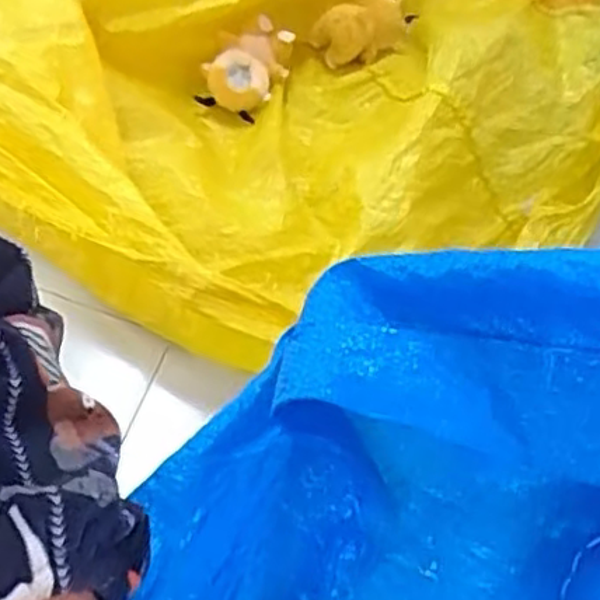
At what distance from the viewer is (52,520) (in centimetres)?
26.5

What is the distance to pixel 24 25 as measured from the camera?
1.01 metres

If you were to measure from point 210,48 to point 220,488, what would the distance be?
0.88 metres

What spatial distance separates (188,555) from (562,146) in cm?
95.4

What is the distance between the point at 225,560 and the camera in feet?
1.28

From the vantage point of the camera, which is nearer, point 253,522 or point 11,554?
point 11,554

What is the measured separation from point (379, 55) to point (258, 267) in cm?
47.4

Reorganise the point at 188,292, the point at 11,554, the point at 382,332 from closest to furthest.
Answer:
the point at 11,554 < the point at 382,332 < the point at 188,292

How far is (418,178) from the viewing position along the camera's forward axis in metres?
1.06

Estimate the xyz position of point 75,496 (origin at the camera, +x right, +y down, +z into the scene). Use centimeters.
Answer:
(-7.5, 6.6, 27.2)

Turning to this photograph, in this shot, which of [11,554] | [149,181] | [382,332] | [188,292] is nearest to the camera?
[11,554]

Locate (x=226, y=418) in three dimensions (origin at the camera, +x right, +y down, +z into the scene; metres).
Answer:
(-0.037, 0.058, 0.407)

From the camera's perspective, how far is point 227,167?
3.553 feet

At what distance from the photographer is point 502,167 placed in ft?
3.69

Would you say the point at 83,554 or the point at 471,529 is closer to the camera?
the point at 83,554

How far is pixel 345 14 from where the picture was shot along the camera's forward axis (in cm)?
125.0

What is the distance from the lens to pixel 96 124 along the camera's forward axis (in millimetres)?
983

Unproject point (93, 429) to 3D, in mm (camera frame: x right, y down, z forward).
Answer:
(-83, 52, 326)

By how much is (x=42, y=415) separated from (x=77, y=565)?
2.55 inches

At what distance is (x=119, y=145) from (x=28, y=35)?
0.17 metres

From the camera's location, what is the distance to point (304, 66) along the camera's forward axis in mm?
1253

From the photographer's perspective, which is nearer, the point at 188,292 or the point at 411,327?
the point at 411,327

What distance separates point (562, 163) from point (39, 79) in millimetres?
699
